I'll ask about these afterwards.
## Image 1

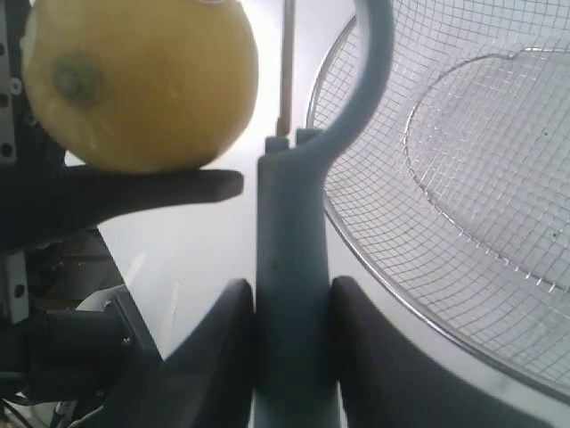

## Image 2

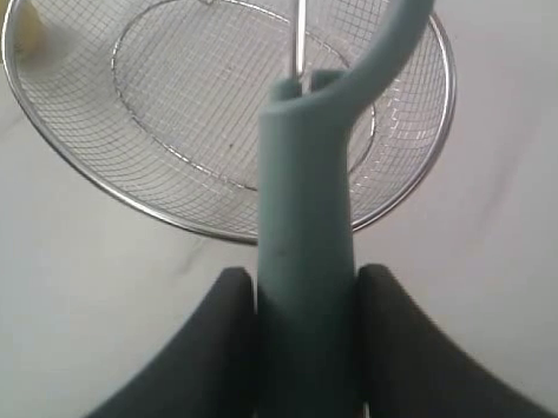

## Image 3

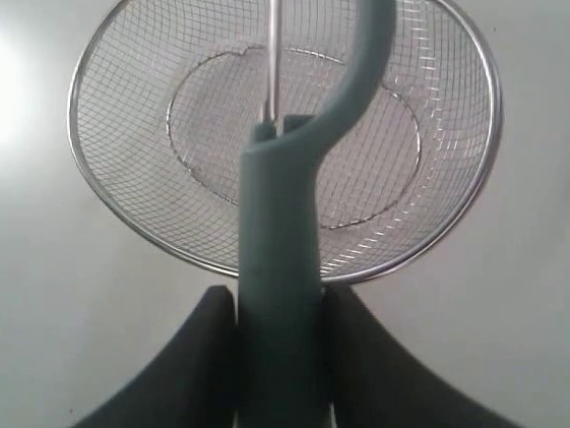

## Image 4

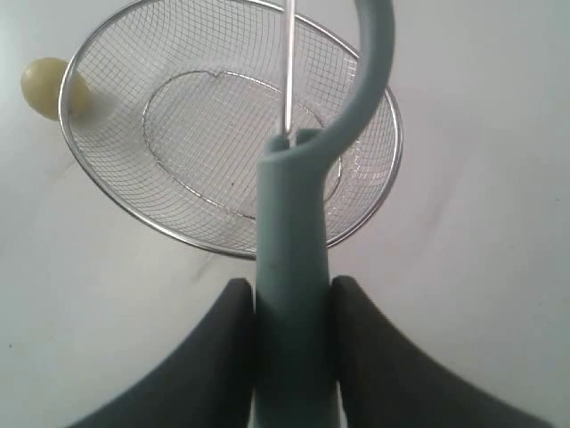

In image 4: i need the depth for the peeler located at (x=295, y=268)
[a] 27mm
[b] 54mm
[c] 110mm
[c]
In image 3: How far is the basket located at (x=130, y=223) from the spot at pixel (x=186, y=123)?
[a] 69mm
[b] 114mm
[b]
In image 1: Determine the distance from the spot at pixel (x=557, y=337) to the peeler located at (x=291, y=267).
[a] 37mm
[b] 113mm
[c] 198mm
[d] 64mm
[c]
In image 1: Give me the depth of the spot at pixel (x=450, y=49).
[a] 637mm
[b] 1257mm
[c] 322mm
[c]
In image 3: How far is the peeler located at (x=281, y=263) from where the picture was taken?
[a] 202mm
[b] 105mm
[b]
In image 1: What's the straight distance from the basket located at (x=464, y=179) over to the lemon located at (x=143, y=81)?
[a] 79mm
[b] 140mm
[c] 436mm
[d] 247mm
[d]
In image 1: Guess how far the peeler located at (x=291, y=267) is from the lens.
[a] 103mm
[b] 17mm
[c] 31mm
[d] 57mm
[a]
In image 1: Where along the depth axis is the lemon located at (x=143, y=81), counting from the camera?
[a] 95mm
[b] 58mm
[a]
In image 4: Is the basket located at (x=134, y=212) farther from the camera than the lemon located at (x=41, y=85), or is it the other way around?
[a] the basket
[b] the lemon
[b]
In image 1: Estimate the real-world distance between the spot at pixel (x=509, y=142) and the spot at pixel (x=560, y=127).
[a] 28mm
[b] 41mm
[a]
